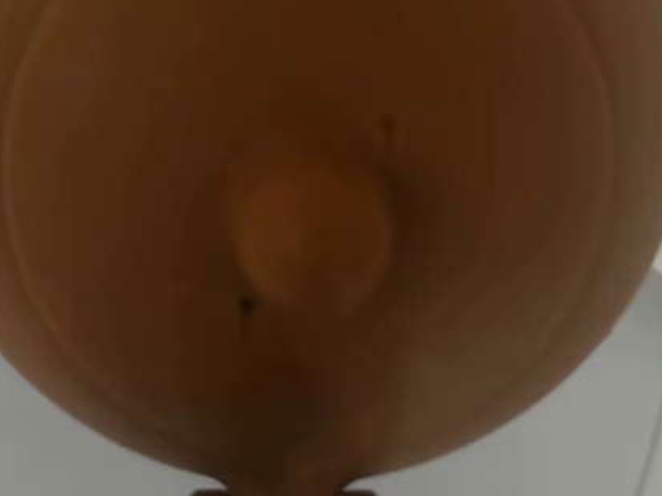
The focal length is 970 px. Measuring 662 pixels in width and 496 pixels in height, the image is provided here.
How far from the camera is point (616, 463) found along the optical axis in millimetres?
341

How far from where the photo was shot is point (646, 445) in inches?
13.42

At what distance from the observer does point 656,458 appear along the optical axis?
34.2 cm

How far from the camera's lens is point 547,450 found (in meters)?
0.34

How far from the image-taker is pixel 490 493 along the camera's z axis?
335mm
